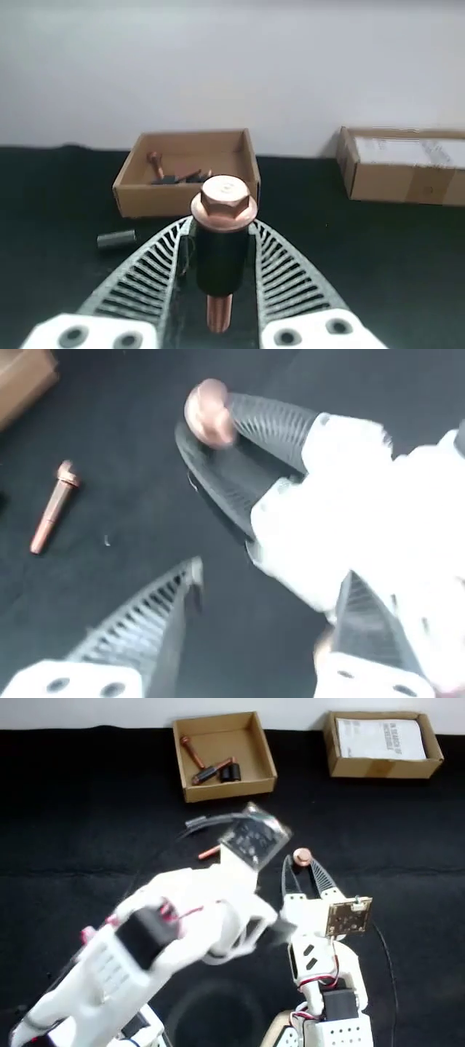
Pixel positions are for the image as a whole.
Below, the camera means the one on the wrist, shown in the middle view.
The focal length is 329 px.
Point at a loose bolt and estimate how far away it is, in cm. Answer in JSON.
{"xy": [53, 504], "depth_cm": 28.0}
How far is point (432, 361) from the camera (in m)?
0.388
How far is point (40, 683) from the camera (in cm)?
7.0
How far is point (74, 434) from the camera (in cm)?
30.6
